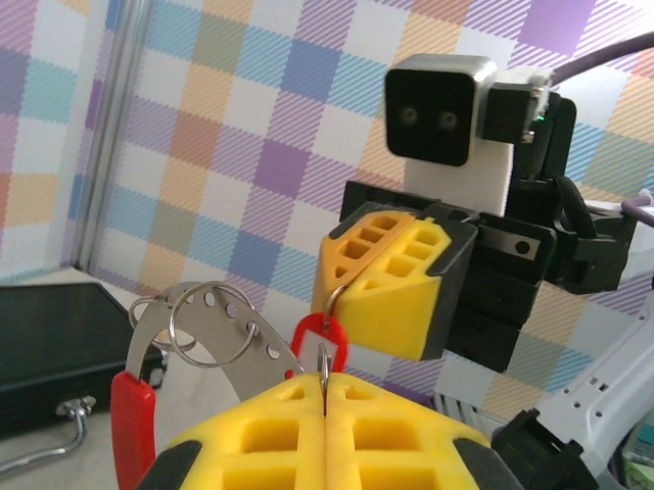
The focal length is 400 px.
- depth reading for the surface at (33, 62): 59cm.
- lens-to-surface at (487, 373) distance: 71cm.
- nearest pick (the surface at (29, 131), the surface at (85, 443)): The surface at (85, 443).
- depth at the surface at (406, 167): 20cm.
